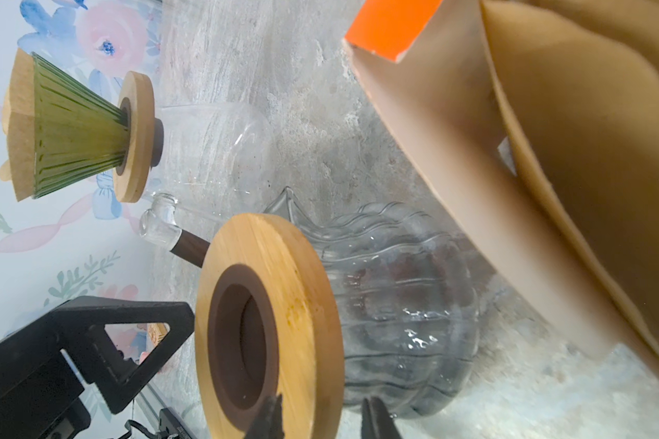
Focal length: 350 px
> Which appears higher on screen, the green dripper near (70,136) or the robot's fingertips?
In the 2D image, the green dripper near (70,136) appears higher than the robot's fingertips.
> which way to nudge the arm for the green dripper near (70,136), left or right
Left, that's it.
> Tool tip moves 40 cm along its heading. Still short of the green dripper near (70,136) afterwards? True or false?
False.
